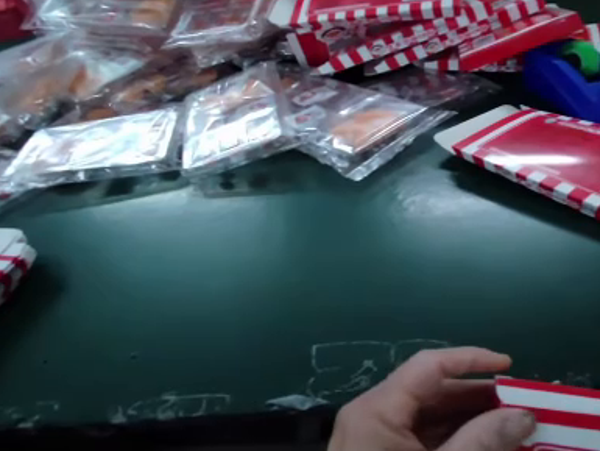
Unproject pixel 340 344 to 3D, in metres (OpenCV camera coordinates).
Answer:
(0.031, 0.110, 0.361)

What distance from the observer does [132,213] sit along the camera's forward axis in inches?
21.86

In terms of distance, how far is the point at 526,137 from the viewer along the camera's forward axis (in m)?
0.43

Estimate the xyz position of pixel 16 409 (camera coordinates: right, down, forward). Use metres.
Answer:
(-0.202, 0.174, 0.401)

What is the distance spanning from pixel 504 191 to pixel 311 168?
0.21 m

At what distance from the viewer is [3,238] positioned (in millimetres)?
510

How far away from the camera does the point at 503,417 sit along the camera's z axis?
0.682ft

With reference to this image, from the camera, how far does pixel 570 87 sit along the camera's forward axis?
459 millimetres

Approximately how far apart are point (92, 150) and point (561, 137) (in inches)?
20.60

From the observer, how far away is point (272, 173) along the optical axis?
567mm

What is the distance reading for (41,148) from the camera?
2.068ft

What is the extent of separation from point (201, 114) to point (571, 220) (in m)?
0.44

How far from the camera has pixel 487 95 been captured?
530 millimetres

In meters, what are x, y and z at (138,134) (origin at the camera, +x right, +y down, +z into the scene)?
(-0.196, -0.151, 0.615)

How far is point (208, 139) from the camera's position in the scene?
1.863 ft
